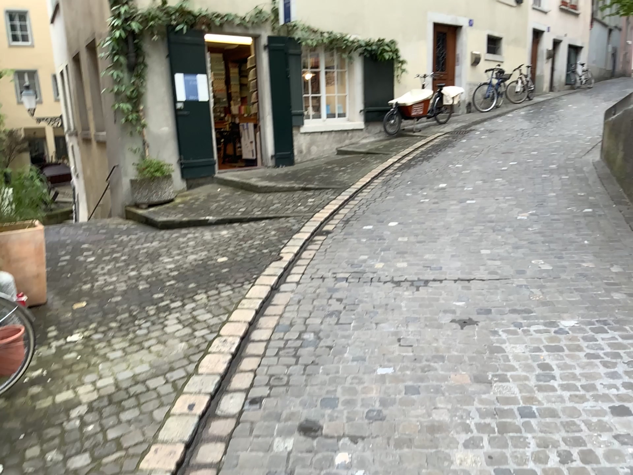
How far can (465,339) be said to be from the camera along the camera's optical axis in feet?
10.2

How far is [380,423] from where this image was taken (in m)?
2.41

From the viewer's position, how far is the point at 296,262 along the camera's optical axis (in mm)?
4723

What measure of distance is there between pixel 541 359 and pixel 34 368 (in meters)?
2.89

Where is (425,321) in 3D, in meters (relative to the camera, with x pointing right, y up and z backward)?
(0.73, -0.54, -3.38)

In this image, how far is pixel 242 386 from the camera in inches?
110

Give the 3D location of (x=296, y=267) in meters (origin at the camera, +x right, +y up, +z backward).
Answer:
(-0.13, -0.26, -4.60)

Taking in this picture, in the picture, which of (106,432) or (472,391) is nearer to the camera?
(106,432)

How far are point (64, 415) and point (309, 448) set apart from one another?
1.25 m

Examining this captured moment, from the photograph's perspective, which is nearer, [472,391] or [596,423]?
[596,423]

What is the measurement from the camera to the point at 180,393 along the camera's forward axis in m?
2.70

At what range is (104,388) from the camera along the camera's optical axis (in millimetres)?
2824

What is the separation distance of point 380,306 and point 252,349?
3.23ft

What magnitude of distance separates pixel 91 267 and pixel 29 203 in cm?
97

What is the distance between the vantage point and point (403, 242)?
16.4 ft

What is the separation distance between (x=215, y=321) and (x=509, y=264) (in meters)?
2.35

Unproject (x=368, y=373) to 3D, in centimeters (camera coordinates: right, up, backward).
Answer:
(31, -73, -283)

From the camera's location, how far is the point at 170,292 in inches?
163

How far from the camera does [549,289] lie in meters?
3.69

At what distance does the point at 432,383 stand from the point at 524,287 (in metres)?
1.46
